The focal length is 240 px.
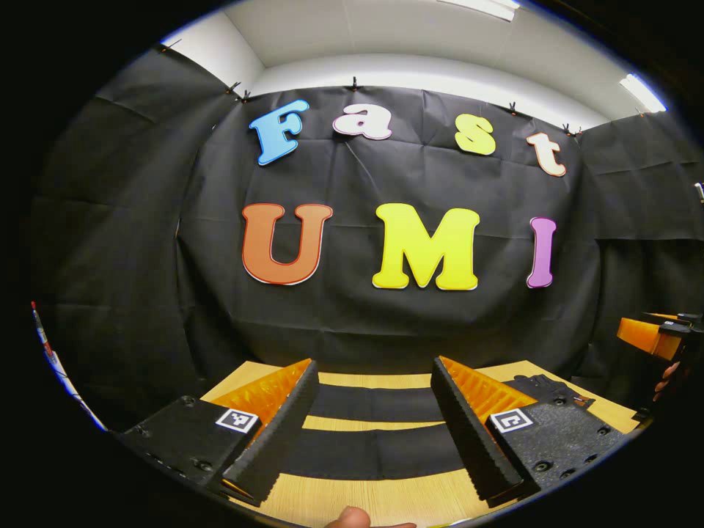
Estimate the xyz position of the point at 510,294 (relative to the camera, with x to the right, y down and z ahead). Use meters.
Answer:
(0.534, 0.117, 0.657)

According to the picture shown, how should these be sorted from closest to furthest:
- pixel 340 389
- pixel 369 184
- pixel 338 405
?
pixel 338 405
pixel 340 389
pixel 369 184

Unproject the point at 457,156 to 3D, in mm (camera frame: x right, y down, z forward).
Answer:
(352, -427, 671)

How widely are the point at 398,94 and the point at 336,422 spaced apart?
1261 mm

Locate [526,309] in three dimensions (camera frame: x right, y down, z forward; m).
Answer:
(0.617, 0.187, 0.655)

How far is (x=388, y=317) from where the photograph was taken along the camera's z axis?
0.70m

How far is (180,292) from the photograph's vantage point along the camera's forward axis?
699 millimetres

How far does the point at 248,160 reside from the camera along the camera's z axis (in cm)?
76.0

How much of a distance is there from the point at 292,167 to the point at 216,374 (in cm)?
94.2

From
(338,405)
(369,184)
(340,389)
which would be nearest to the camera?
(338,405)

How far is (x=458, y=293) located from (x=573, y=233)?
588 mm

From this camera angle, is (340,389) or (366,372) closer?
(340,389)

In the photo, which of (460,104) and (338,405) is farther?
(460,104)

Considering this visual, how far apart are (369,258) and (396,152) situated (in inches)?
16.38

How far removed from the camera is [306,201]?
73.8 centimetres

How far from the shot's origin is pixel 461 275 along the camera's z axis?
26.63 inches

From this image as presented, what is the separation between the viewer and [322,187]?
2.402 feet

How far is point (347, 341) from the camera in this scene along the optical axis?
2.353 ft

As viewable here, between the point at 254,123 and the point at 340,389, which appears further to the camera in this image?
the point at 254,123

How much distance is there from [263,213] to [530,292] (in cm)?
98.5

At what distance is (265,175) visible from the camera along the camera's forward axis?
75.4 centimetres

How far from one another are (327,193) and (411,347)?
2.061 feet

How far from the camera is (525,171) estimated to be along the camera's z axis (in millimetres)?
633
